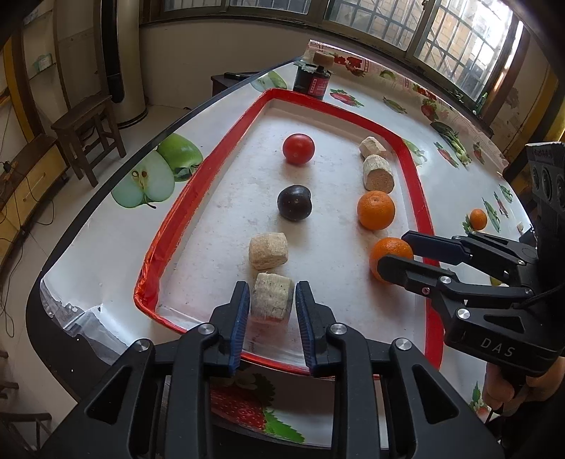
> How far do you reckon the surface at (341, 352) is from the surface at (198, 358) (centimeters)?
5.1 centimeters
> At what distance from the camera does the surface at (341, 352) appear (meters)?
0.068 meters
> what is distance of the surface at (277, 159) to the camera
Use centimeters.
21.0 centimeters
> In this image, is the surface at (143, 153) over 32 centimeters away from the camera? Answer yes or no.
no
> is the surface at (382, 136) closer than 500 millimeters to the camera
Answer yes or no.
yes
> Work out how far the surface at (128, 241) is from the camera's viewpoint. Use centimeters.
13.1 centimeters
